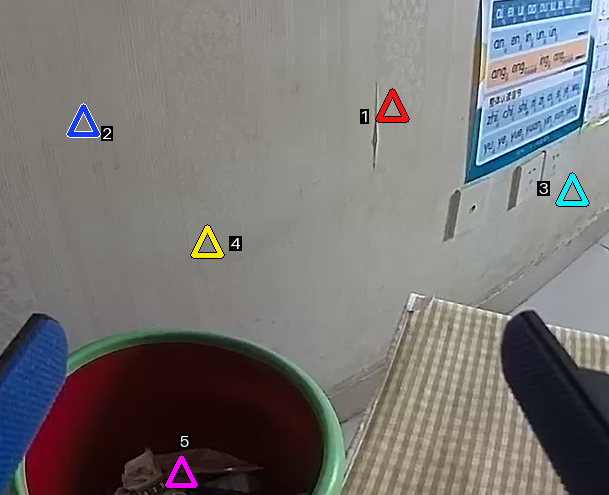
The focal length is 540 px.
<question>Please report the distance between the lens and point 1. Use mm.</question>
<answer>About 649 millimetres.</answer>
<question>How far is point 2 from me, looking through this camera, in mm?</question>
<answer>About 439 millimetres.</answer>
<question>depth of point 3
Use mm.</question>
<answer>About 1097 millimetres.</answer>
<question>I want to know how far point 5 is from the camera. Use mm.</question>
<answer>About 505 millimetres.</answer>
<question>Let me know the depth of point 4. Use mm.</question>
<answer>About 588 millimetres.</answer>
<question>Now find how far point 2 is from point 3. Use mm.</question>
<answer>About 1037 millimetres.</answer>
